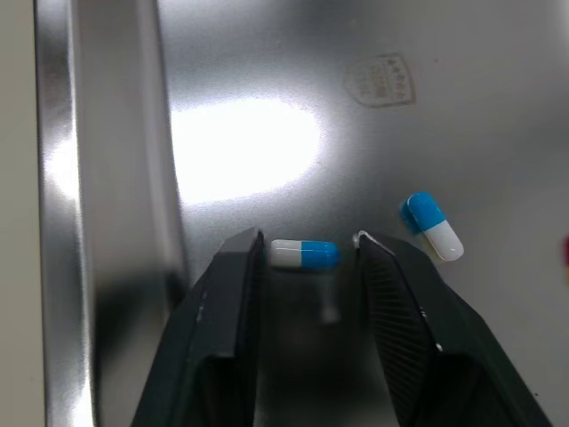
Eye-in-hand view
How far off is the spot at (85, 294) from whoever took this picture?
75 millimetres
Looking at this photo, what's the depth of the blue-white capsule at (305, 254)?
99 millimetres
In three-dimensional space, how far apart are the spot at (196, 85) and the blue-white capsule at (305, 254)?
65 millimetres
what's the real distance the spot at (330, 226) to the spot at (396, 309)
40 millimetres
